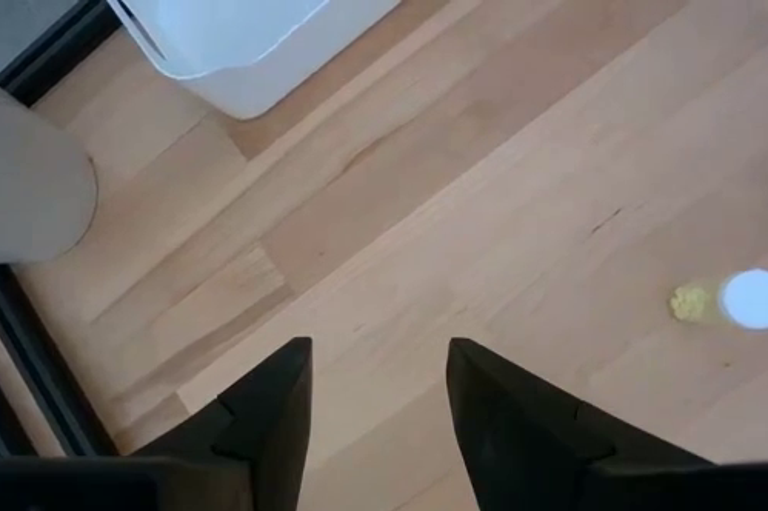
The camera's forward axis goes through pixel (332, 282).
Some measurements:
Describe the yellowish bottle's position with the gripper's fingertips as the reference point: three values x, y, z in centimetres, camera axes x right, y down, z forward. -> [17.7, -1.1, 11.3]
